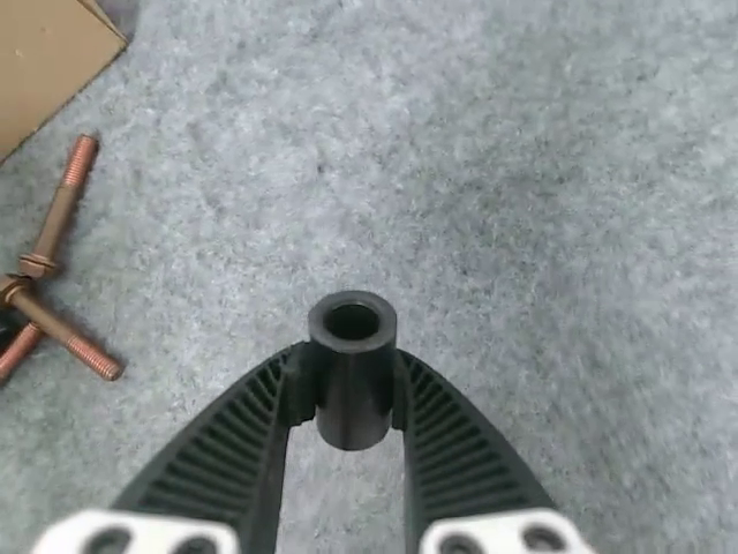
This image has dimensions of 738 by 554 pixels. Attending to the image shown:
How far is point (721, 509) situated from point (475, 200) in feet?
0.507

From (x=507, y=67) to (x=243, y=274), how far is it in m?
0.155

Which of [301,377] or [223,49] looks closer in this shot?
[301,377]

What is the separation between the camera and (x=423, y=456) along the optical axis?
3.73 inches

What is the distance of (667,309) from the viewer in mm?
212

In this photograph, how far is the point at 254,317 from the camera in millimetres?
240

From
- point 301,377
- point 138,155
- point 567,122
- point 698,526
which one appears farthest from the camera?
point 138,155

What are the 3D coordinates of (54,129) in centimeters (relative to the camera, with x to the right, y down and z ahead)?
(-17.1, -7.8, 27.4)

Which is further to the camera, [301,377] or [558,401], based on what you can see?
[558,401]

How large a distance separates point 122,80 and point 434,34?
16.2 cm

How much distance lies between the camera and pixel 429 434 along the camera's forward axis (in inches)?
3.93

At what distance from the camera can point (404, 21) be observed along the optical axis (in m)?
0.250

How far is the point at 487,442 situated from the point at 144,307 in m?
0.204

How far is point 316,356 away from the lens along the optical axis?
113 mm

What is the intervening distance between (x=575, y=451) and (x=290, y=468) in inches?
4.72

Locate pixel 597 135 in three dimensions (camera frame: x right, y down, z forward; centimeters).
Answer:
(9.5, -6.2, 22.7)

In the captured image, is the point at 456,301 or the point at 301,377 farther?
the point at 456,301

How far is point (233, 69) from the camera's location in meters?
0.261

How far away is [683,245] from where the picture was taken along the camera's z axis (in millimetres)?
215

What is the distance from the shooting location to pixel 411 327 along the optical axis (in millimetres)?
228

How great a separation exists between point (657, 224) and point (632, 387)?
0.224 feet

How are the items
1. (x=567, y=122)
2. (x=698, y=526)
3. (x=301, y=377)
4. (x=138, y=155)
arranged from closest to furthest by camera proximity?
(x=301, y=377) → (x=698, y=526) → (x=567, y=122) → (x=138, y=155)

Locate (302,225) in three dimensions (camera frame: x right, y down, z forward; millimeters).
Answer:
(-36, -24, 243)
